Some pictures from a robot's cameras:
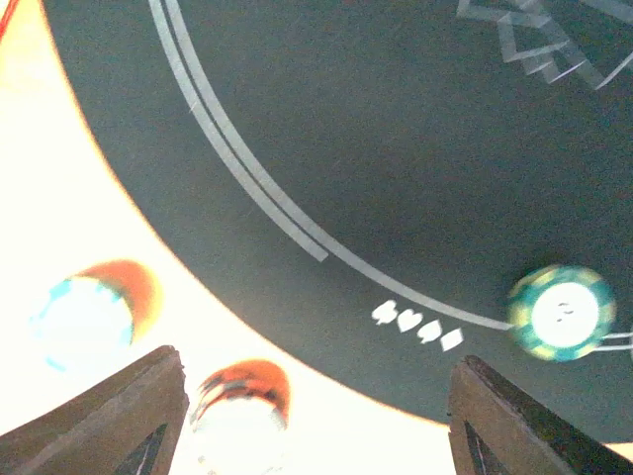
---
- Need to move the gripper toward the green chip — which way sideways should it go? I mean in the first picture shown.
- right
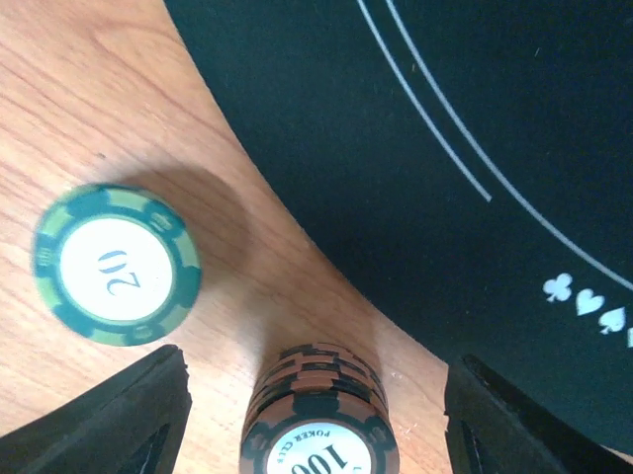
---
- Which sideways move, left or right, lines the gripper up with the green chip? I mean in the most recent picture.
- left
